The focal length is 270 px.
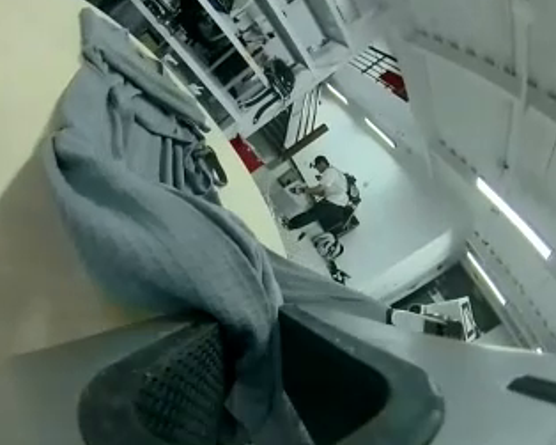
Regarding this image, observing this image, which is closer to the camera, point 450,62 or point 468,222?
point 450,62

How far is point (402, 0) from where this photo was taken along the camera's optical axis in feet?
7.215

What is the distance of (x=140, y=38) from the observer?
1.454 m

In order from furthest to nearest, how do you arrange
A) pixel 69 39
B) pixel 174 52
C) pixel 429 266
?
1. pixel 429 266
2. pixel 174 52
3. pixel 69 39

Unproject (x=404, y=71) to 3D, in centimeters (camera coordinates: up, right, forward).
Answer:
(188.5, 168.6, 298.3)

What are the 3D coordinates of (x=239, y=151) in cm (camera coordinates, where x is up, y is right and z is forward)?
(60.9, -32.6, 223.0)

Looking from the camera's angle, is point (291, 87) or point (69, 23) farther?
point (291, 87)

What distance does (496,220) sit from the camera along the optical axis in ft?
12.147

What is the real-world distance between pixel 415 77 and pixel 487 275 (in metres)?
4.007

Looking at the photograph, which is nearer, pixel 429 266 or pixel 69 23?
pixel 69 23

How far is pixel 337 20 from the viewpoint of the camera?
1.855 meters

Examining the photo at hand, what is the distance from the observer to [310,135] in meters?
5.495

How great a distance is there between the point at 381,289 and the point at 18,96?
6.202m

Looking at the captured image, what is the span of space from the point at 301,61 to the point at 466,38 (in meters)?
1.633

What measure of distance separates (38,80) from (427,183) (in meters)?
5.839

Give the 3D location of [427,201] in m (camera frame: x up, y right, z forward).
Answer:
(0.345, 2.911, 4.919)

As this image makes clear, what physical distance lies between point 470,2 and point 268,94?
1960 mm

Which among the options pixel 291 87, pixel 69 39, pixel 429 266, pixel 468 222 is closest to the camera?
pixel 69 39

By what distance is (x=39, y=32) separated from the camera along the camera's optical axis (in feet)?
0.896

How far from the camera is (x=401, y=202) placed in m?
5.176

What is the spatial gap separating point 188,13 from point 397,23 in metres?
2.550

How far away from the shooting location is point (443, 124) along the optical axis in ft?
11.626

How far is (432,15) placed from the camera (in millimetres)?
2064
